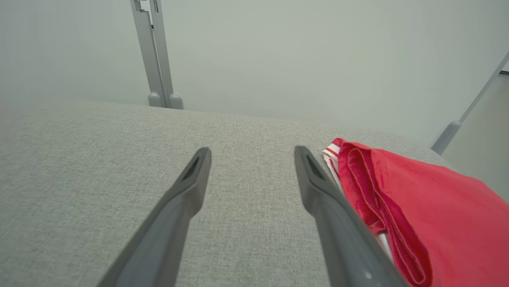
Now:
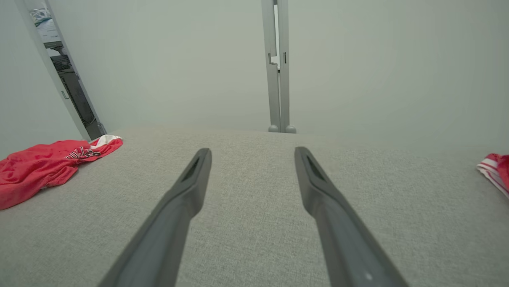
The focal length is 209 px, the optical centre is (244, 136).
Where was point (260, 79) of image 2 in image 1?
[128, 31]
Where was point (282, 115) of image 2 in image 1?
[163, 82]
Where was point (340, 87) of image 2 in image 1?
[224, 51]
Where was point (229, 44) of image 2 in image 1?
out of view
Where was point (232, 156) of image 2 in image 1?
[16, 146]
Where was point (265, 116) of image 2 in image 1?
[142, 81]
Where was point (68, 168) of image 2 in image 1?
out of view
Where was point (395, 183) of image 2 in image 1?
[221, 180]
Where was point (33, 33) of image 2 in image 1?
out of view
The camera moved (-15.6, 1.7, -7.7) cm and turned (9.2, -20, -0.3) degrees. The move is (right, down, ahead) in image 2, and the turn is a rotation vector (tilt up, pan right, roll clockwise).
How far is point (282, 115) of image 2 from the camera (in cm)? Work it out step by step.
In image 1: (163, 82)
Lens distortion: small
Without the rotation = (163, 82) rotated by (-9.2, 20, 0.3) degrees = (241, 119)
Parallax in x = 241 - 282 = -41 px
Pixels from centre = 241 - 244 = -3 px
Depth = (focal length · move right - pixels from centre · move ahead) / parallax = (209 · (-15.6) - (-3) · (-7.7)) / (-41) = (-3260.4 - 23.1) / (-41) = -3283.5 / (-41) = 80.1 cm
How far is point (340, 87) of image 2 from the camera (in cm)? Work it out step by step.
In image 1: (224, 51)
Lens distortion: small
Without the rotation = (224, 51) rotated by (-9.2, 20, 0.3) degrees = (298, 87)
Parallax in x = 298 - 340 = -42 px
Pixels from centre = 298 - 244 = 54 px
Depth = (focal length · move right - pixels from centre · move ahead) / parallax = (209 · (-15.6) - 54 · (-7.7)) / (-42) = (-3260.4 - (-415.8)) / (-42) = -2844.6 / (-42) = 67.7 cm
